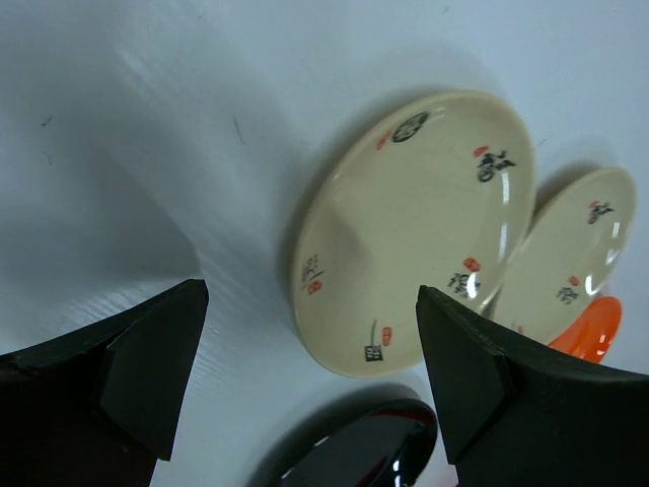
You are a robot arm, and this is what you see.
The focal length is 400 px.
camera range to the spot at column 255, row 194 (inches) ... 6.0
distance camera to the spot at column 173, row 80 (inches) ... 4.8
the spot at column 490, row 19 compared to the spot at column 452, row 400, nearer ... spot at column 452, row 400
farther one between the spot at column 342, row 132 and the spot at column 26, row 162 ... spot at column 342, row 132
the spot at column 337, row 139 camera distance (inches) ... 6.3
